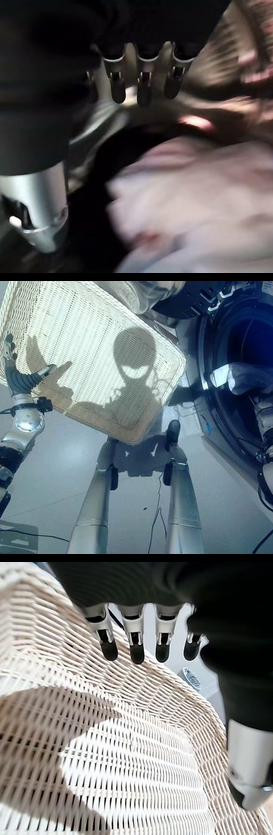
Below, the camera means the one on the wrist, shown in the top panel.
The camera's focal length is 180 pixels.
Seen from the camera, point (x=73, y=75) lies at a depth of 0.05 m.
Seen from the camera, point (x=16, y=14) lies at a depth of 0.04 m.
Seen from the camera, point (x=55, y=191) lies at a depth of 0.07 m.
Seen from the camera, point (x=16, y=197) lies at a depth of 0.06 m.
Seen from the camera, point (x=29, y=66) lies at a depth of 0.04 m.
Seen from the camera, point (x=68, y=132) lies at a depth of 0.06 m.
